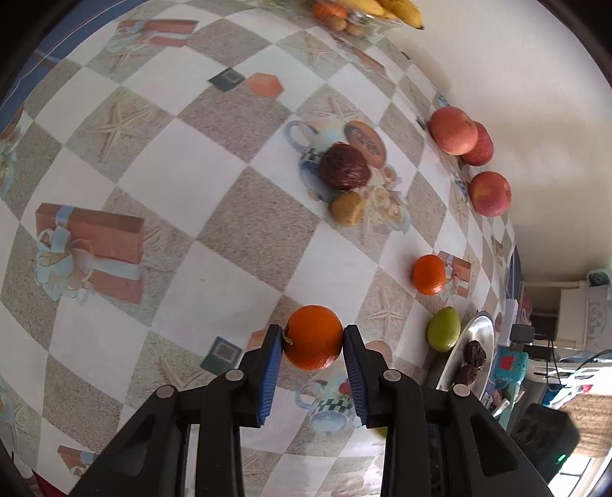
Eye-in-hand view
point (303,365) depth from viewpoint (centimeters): 11.9
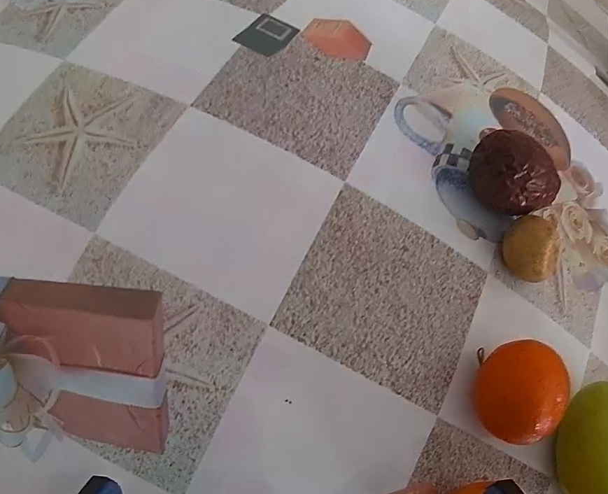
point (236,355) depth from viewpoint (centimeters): 12.8
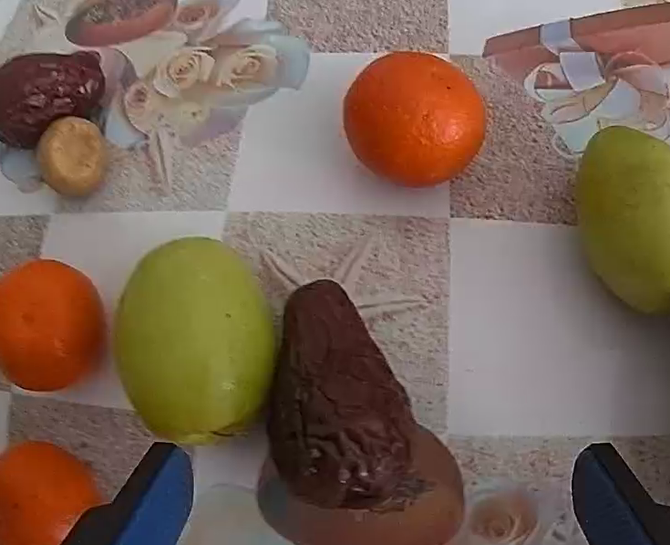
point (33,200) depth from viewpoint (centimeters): 17.7
